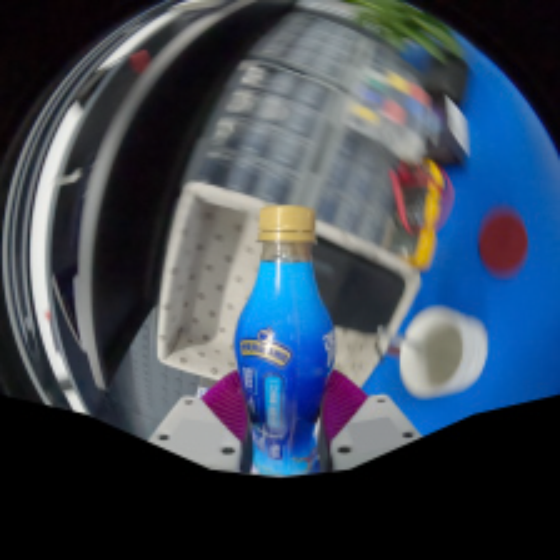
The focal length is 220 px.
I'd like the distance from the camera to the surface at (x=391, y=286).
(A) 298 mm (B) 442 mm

(A)

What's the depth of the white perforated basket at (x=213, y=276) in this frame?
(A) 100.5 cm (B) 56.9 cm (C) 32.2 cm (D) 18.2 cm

(C)

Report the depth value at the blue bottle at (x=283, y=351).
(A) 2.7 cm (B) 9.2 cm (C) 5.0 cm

(B)

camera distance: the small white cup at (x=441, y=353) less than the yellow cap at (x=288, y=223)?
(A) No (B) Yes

(A)

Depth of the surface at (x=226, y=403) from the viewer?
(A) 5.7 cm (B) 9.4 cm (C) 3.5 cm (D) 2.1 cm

(B)

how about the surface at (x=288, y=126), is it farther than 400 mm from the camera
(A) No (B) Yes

(A)

